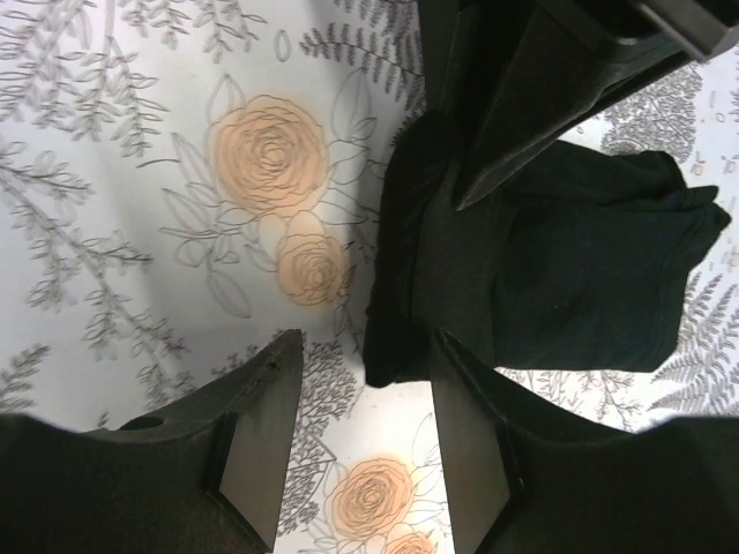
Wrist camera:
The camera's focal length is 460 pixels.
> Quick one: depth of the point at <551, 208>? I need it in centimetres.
19.2 cm
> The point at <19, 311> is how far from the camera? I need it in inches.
5.2 in
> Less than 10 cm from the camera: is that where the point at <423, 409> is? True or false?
false
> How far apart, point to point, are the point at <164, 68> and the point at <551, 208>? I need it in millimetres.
154 mm
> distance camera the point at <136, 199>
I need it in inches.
5.5 in
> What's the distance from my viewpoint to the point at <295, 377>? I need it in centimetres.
13.2 cm
